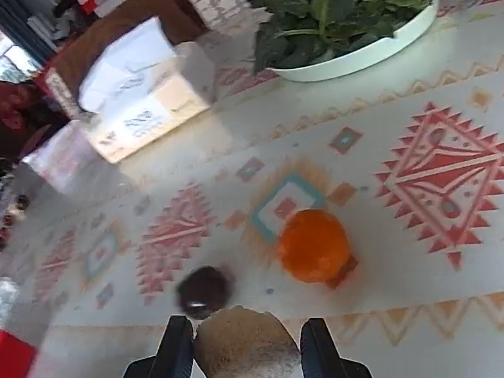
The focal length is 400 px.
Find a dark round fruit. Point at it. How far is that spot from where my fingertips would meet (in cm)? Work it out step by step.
Where the fingertips would meet: at (246, 334), depth ≈ 12.9 cm
Dark round fruit: at (203, 288), depth ≈ 19.6 cm
Forward = object depth - fingertip depth = 19.6 - 12.9 = 6.7 cm
Right of the fingertips ≈ -2.1 cm
Down from the fingertips ≈ -0.5 cm
Total distance = √(forward² + right² + down²) = √(6.7² + (-2.1)² + (-0.5)²) = 7.0 cm
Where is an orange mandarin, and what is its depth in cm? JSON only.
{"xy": [311, 245], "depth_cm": 16.4}
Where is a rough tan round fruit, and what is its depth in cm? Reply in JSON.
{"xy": [247, 353], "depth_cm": 11.6}
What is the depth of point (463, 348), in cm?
12.4
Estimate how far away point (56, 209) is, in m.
0.491
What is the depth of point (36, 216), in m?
0.541
